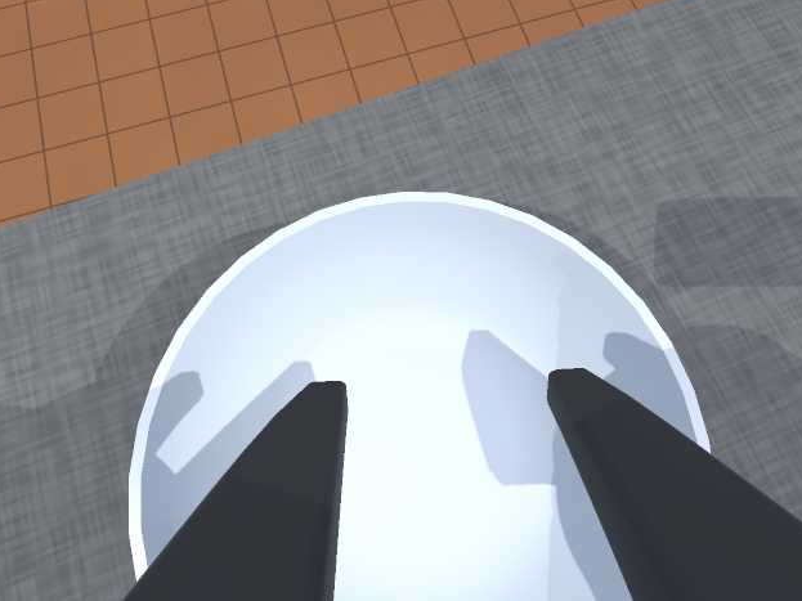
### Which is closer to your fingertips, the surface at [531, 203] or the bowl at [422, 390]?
bowl

